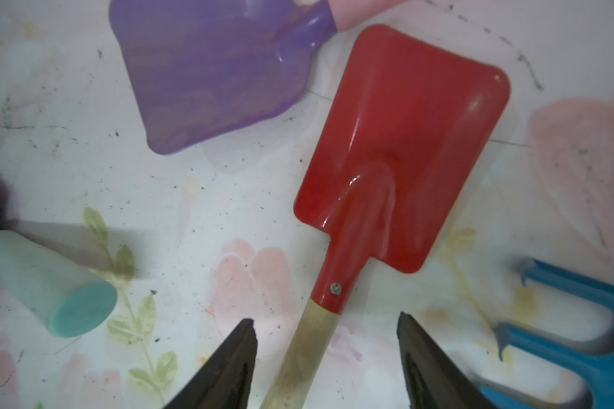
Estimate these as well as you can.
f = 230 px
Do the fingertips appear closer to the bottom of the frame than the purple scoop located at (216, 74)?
yes

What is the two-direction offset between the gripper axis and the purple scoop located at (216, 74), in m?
left: 0.056, then up: 0.089

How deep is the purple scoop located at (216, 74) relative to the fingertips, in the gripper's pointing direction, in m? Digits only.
0.067

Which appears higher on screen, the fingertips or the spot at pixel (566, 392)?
the fingertips

